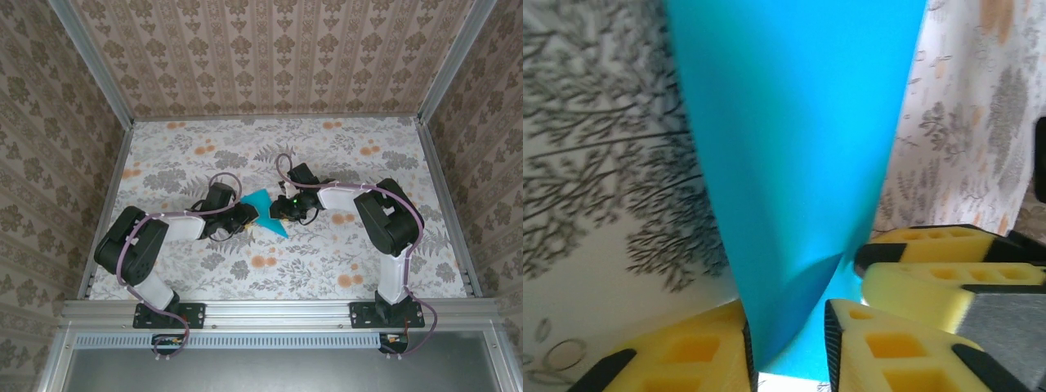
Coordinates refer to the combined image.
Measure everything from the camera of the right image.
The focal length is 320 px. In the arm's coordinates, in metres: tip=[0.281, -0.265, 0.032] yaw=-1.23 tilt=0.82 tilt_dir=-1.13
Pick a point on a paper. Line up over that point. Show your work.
Paper: pixel (793, 147)
Going straight down, the gripper lands at: (767, 296)
Error right in the image ≈ 0.017 m
Error up in the image ≈ 0.045 m
Image right, in the arm's axes = (cos(yaw), sin(yaw)) = (cos(-1.23), sin(-1.23)) = (0.334, -0.942)
Image up, in the arm's axes = (-sin(yaw), cos(yaw)) = (0.942, 0.334)
Move = error right · image right + error up · image up = 0.017 · (0.334, -0.942) + 0.045 · (0.942, 0.334) = (0.048, -0.001) m
Goal = tip + move = (0.281, -0.265) + (0.048, -0.001) = (0.329, -0.266) m
Length of the move = √(0.048² + (-0.001)²) = 0.048 m
Lined up before the move (within 0.02 m)? 0.048 ≥ 0.02, so no
